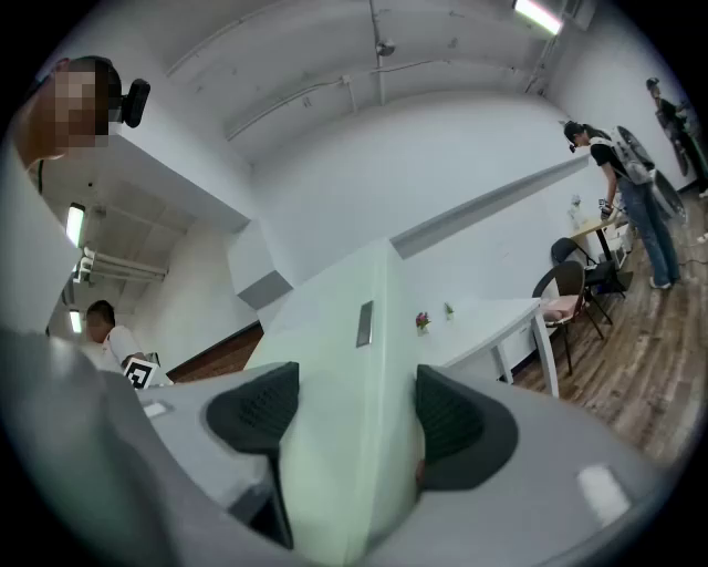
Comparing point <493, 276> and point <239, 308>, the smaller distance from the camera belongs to point <493, 276>.
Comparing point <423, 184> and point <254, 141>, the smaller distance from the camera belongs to point <423, 184>.
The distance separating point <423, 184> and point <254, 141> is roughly 1.96 meters.
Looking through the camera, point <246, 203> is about 1.33 meters away.
